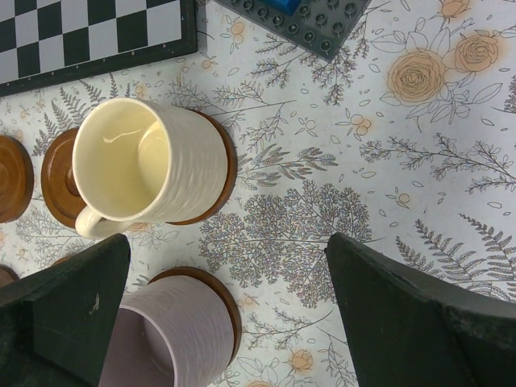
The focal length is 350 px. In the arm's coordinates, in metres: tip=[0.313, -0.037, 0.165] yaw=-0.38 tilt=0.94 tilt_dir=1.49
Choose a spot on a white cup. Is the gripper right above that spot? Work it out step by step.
White cup: pixel (149, 153)
Spot straight below the gripper: (301, 219)
Gap right in the picture ≈ -0.134 m
Gap up in the picture ≈ 0.061 m
Picture right, in the arm's axes = (cos(yaw), sin(yaw)) = (cos(-0.38), sin(-0.38)) = (0.929, -0.371)
Picture up, in the arm's axes = (-sin(yaw), cos(yaw)) = (0.371, 0.929)
Move = gap right · picture right + gap up · picture up = -0.134 · (0.929, -0.371) + 0.061 · (0.371, 0.929) = (-0.102, 0.106) m
New position = tip + move = (0.313, -0.037) + (-0.102, 0.106) = (0.211, 0.069) m
Length of the move = √((-0.102)² + 0.106²) = 0.147 m
Lined up (within 0.02 m)? 0.147 ≥ 0.02, so no
